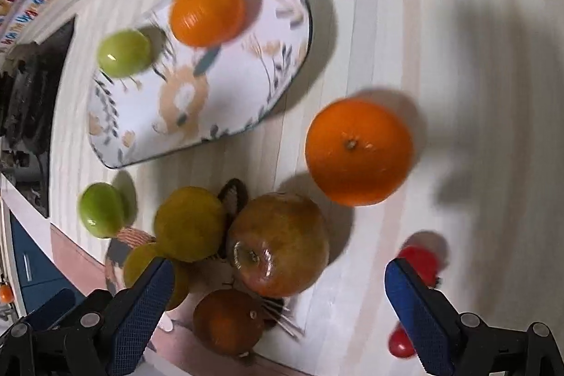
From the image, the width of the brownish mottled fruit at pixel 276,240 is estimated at 5.9 cm.
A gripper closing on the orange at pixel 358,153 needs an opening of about 5.8 cm.
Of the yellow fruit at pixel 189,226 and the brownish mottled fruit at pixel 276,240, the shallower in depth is the brownish mottled fruit.
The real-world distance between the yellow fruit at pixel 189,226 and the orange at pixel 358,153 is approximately 12.1 cm.
